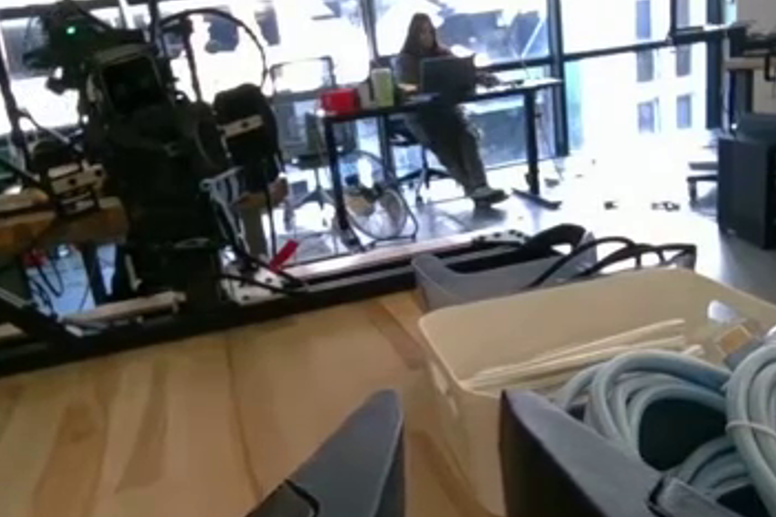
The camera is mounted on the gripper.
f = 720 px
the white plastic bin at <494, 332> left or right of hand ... Right.
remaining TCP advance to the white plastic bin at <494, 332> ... 35cm.
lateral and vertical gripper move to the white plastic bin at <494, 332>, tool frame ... Right by 5cm, down by 13cm.
